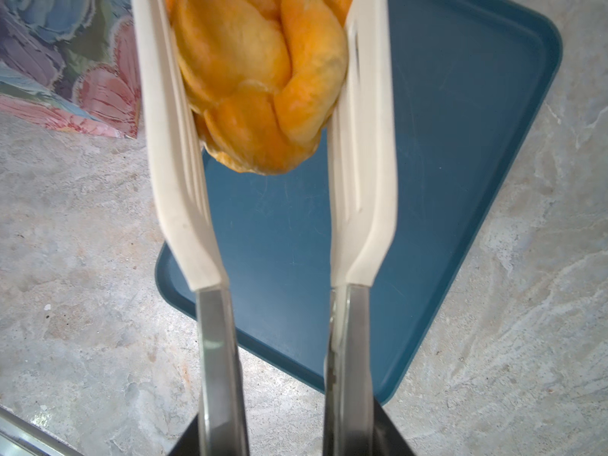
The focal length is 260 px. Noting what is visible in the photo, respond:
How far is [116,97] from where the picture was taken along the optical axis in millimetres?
243

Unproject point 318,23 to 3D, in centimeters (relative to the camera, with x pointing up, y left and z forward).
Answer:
(5.8, -0.4, 8.4)

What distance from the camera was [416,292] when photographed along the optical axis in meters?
0.258

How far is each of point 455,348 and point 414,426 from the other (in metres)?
0.084

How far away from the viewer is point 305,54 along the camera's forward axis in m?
0.084

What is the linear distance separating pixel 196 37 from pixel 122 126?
0.241 meters

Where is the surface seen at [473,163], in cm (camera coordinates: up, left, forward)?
(5.6, -16.1, 26.3)

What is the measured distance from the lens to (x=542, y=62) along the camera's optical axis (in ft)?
0.872

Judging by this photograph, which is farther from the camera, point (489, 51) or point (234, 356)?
point (489, 51)

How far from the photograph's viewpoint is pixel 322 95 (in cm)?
8.6

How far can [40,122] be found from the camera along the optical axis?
0.862 ft

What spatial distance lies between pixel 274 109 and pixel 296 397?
268 millimetres

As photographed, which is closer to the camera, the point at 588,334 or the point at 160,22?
the point at 160,22

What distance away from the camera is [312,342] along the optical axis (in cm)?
25.9

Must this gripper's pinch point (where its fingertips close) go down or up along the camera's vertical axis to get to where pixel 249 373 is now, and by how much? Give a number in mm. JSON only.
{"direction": "down", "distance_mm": 90}

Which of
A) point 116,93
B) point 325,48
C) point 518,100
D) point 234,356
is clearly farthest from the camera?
point 518,100

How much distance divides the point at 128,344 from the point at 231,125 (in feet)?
0.966

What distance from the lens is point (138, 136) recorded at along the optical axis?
277 mm

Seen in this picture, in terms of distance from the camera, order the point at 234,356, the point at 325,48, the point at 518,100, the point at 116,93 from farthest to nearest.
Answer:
the point at 518,100 → the point at 116,93 → the point at 325,48 → the point at 234,356

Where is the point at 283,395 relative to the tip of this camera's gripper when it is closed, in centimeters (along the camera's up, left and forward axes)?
(-11.0, 1.5, 17.0)

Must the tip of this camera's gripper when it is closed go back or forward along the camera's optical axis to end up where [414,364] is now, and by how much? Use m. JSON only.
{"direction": "forward", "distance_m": 0.169}

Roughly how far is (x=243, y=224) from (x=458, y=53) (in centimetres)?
25.9

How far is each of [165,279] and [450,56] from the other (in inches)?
13.94

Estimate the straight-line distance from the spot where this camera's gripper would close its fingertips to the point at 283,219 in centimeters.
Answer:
18.6

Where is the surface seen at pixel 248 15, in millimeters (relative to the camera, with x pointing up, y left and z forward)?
(61, 18, 82)

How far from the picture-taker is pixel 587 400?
25.4 cm
